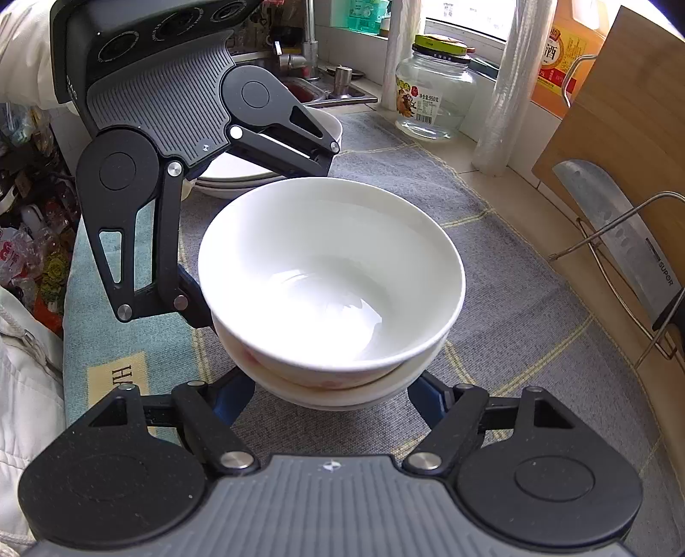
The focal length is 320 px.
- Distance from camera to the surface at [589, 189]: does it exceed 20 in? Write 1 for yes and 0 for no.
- 0
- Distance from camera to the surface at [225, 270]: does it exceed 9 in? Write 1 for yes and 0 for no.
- 0
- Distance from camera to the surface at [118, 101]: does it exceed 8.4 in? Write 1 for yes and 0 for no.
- 0
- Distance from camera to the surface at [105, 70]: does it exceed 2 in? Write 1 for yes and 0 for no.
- 1
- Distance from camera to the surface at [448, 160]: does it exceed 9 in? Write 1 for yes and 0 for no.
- 1
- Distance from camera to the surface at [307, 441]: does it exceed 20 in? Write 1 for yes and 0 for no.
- 0
